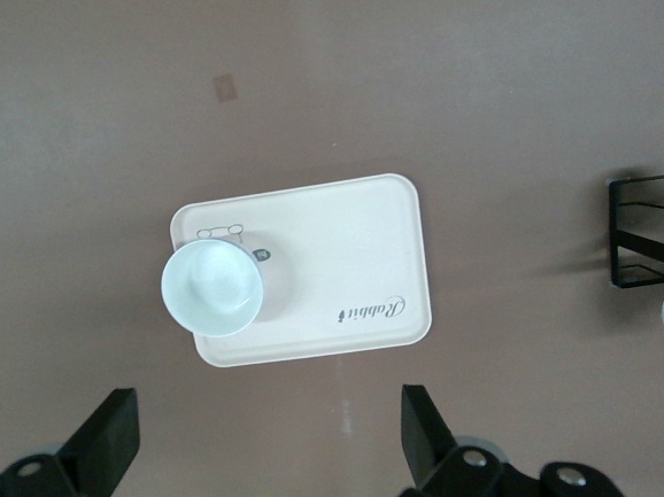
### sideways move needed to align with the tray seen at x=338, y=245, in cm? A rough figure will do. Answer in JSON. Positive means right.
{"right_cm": 6}

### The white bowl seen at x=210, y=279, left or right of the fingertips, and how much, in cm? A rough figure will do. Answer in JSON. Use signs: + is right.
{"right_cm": -10}

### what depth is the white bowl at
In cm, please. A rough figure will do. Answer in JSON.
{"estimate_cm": 56}

